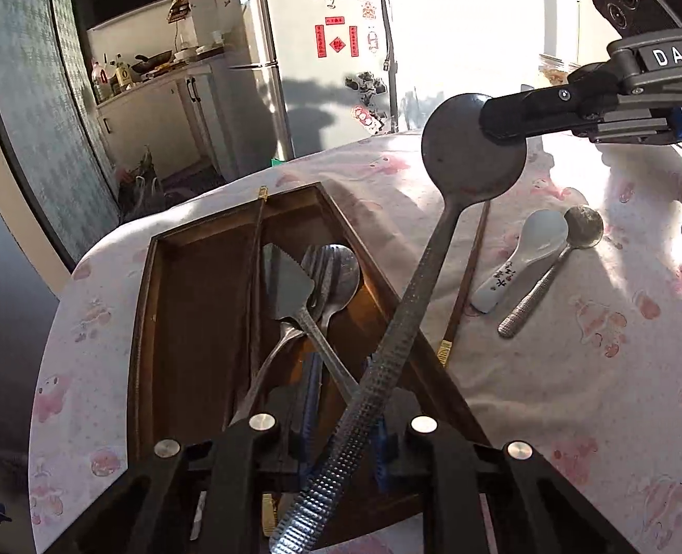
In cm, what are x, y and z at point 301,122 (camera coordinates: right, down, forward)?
(-10.7, -42.3, 79.8)

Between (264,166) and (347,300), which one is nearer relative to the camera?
(347,300)

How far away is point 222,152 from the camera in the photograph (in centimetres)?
129.1

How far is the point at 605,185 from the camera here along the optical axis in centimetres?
27.2

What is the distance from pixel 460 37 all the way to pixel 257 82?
57.0 cm

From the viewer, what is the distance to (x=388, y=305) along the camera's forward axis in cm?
18.5

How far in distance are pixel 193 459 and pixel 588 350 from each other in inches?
8.90

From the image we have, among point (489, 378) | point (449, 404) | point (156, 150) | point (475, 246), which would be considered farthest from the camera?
point (156, 150)

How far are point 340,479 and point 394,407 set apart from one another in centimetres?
2.7

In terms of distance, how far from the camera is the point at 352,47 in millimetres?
723

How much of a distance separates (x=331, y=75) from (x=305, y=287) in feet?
2.575

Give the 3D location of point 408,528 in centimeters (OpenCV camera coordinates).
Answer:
(3.2, 11.8, 11.3)

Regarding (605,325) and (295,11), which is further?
(295,11)

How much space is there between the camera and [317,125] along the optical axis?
0.827 metres

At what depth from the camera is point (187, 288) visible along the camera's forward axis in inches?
9.22

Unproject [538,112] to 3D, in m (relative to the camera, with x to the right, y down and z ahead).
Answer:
(0.078, -0.066, 0.097)

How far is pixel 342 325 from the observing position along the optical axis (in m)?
0.195

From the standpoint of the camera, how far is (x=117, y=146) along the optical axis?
143.5 centimetres

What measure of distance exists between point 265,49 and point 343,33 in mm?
225

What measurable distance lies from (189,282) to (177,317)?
1.42 inches

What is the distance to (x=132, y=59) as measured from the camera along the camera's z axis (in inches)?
51.91

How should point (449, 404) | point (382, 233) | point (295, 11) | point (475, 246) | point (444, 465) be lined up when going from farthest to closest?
point (295, 11) > point (382, 233) > point (475, 246) > point (449, 404) > point (444, 465)
